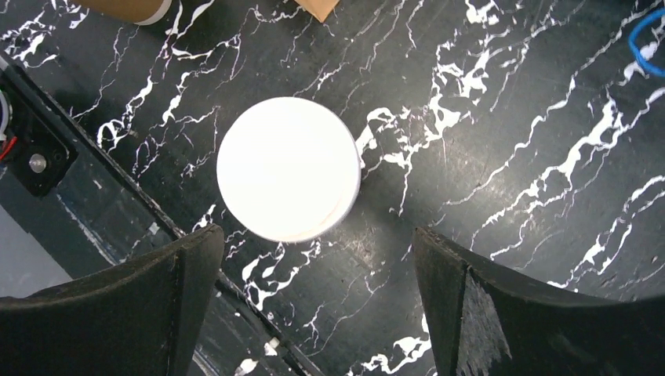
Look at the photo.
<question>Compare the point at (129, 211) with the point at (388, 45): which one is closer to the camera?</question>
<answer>point at (388, 45)</answer>
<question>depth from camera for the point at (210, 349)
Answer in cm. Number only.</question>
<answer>33.8</answer>
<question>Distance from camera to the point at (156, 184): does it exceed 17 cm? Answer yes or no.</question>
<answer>Yes</answer>
